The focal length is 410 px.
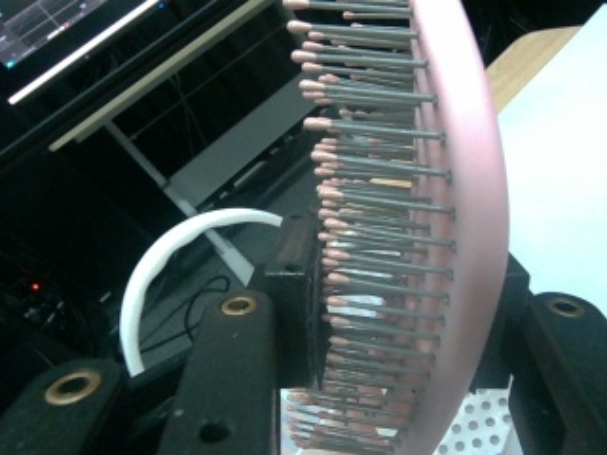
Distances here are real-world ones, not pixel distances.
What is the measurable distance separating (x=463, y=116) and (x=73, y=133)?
99.0 cm

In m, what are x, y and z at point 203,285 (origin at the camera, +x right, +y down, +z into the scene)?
(-0.393, 0.231, 1.686)

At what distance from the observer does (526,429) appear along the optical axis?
0.07m

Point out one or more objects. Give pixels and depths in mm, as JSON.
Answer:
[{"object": "pink hairbrush", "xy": [469, 190], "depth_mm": 61}, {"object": "lit screen", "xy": [21, 25], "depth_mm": 1238}]

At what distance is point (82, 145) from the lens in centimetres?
135.0

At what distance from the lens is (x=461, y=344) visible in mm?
68

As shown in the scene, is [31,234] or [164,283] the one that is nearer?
[31,234]

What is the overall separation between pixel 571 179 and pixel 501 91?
0.19 m

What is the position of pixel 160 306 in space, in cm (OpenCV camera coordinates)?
(-58.2, 32.3, 174.2)

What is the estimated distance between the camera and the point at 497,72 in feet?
1.51

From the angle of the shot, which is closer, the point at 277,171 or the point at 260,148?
the point at 260,148

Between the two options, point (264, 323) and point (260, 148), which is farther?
point (260, 148)

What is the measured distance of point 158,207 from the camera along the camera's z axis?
1571 mm

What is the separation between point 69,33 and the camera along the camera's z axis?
1280 mm

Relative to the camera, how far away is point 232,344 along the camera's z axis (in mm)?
65

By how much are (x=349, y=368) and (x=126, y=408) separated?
0.04m

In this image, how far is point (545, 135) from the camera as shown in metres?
0.32

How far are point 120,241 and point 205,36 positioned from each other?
0.91 metres
